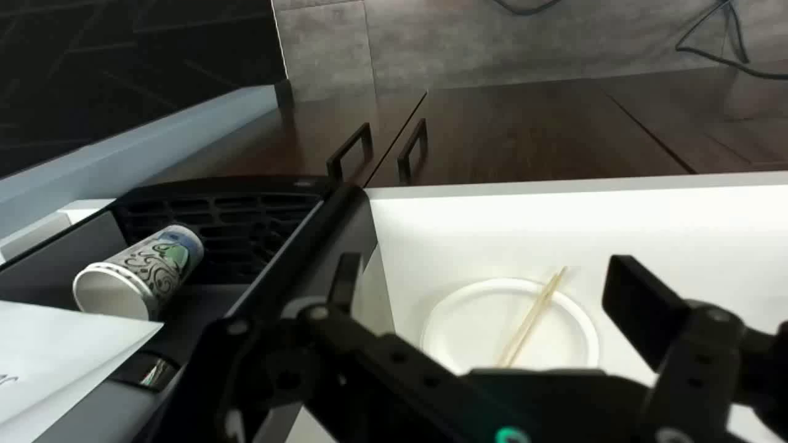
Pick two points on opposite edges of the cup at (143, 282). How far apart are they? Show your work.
Physical size ≈ 8.0 cm
Endpoints: (126, 248), (159, 314)
Size in the image = sqrt((159 - 126)^2 + (314 - 248)^2) = 74 px
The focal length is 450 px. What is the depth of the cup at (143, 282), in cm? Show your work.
Depth = focal length * physical size / size in the image = 450 * 8.0 / 74 = 48.6 cm
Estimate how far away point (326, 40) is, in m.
1.42
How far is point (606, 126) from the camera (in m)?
0.78
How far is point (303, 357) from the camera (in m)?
0.11
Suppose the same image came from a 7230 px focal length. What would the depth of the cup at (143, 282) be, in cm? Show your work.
Depth = focal length * physical size / size in the image = 7230 * 8.0 / 74 = 781.6 cm
